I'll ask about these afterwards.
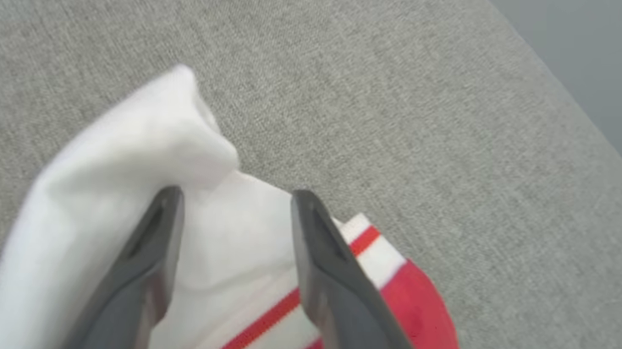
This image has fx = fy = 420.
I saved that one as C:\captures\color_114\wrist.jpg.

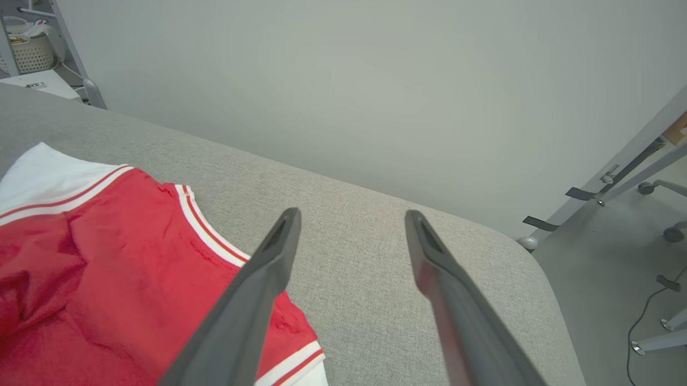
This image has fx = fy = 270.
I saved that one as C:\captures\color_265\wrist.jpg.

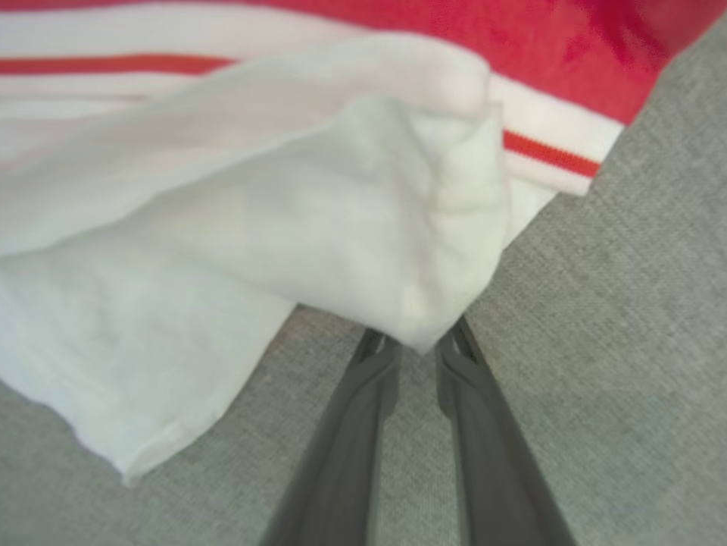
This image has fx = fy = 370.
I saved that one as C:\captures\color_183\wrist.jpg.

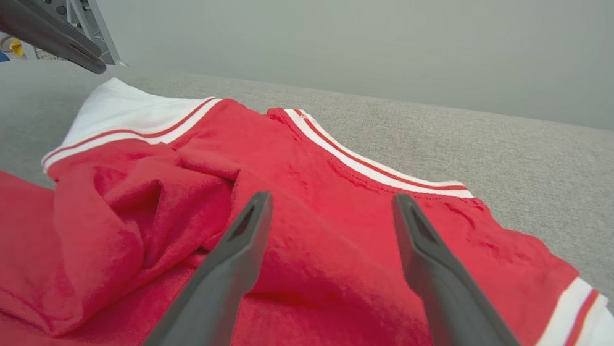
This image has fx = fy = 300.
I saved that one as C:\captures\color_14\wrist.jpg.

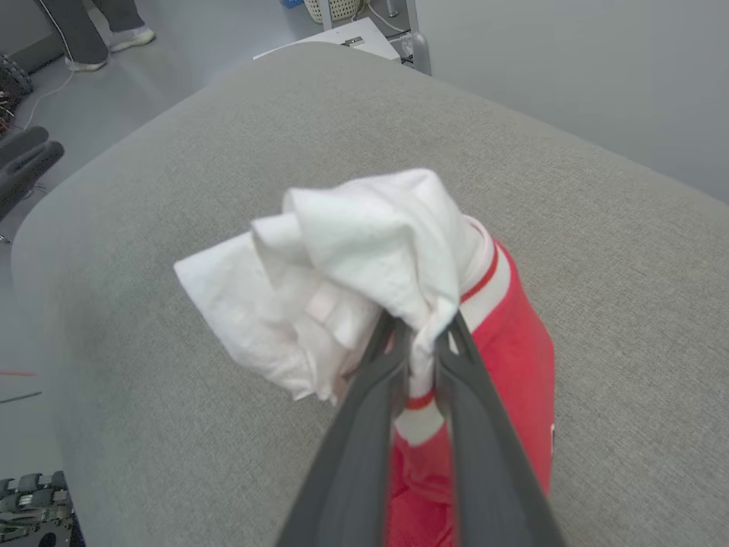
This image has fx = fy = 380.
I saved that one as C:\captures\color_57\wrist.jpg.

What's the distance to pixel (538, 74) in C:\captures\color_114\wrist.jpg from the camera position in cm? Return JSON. {"answer_cm": 17.9}
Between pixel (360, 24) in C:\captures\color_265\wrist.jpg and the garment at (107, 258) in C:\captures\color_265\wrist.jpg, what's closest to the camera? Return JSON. {"answer": "garment at (107, 258) in C:\\captures\\color_265\\wrist.jpg"}
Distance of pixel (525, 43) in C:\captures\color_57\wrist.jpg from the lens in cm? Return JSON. {"answer_cm": 49.5}
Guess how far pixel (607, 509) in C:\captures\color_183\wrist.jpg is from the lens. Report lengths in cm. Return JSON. {"answer_cm": 9.9}
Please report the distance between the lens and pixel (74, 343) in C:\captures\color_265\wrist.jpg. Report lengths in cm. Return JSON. {"answer_cm": 17.7}
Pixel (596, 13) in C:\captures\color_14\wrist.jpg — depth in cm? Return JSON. {"answer_cm": 33.4}
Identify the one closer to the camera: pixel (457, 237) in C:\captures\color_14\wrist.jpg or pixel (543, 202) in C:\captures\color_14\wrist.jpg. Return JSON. {"answer": "pixel (457, 237) in C:\\captures\\color_14\\wrist.jpg"}
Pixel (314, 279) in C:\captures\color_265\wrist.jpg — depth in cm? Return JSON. {"answer_cm": 25.5}
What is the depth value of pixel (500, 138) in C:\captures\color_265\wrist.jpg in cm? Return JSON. {"answer_cm": 42.2}
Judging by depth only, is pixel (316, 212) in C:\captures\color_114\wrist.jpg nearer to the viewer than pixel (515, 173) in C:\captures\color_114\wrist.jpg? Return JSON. {"answer": true}
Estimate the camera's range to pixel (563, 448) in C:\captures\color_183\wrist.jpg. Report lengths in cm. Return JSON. {"answer_cm": 9.5}
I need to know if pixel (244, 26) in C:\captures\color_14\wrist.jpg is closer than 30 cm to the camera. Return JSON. {"answer": false}
